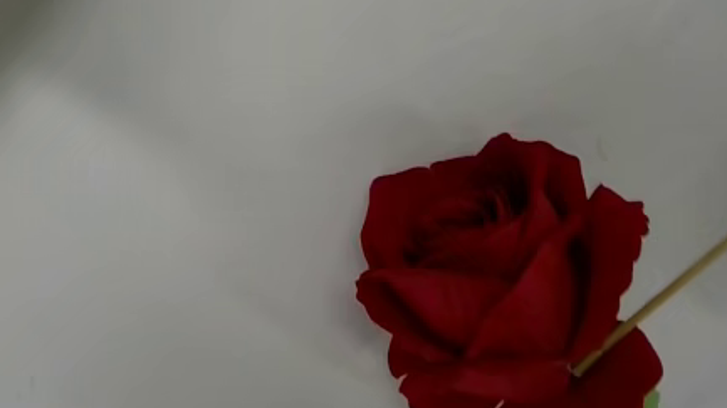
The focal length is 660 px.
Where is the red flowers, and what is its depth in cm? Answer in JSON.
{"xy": [504, 294], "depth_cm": 15.5}
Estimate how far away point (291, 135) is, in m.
0.211
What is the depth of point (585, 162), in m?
0.224
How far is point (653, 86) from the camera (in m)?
0.222
